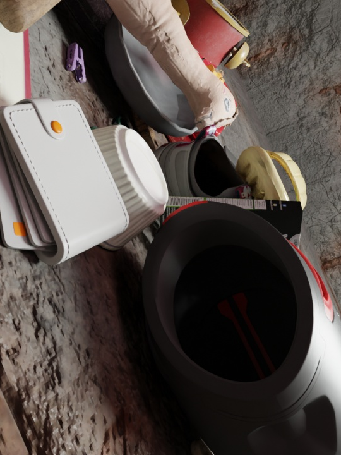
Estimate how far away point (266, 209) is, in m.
0.613
